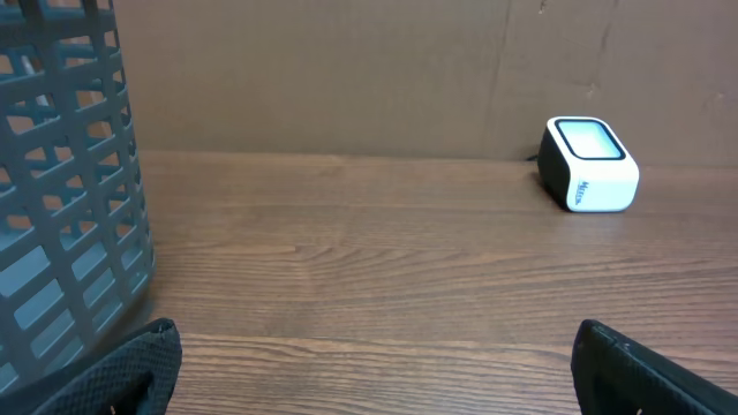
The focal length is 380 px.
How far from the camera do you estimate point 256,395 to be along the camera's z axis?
25.5cm

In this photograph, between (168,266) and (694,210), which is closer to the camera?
(168,266)

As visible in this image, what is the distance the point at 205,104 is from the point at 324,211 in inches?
11.63

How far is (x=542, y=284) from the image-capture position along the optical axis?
1.176ft

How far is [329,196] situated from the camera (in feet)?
1.642

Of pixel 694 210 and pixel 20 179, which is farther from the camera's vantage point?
pixel 694 210

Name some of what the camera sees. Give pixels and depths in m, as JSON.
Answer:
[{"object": "scanner", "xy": [588, 165], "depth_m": 0.450}]

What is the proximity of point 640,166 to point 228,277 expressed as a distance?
636 mm

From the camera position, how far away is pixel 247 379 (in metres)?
0.266

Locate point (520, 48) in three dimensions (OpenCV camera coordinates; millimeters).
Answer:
(214, -228, 532)

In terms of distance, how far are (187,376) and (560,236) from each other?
0.394 meters

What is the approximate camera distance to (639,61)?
1.751 feet

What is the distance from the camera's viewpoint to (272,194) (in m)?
0.501

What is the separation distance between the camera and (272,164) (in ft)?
1.924

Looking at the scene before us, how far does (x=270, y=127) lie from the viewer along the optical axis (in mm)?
607

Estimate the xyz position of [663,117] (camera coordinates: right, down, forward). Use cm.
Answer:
(45.2, -14.2, 57.2)

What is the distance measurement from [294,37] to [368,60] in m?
0.111

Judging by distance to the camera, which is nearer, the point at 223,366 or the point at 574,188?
the point at 223,366
